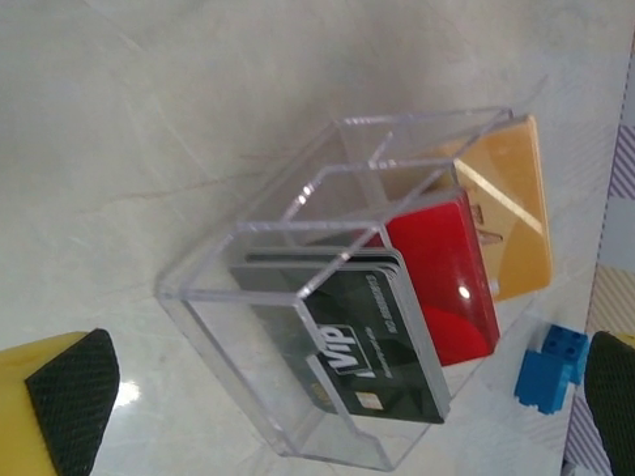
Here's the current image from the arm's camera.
**Farther from the gripper's fingertips: the black card located at (374, 355) or the orange-tan card located at (510, 204)?**
The orange-tan card

**quick check: gripper to the left of the red card located at (444, 284)? True or false?**
True

**Image question: is the red card located at (444, 284) up or down from the orange-tan card located at (510, 204)?**
Down

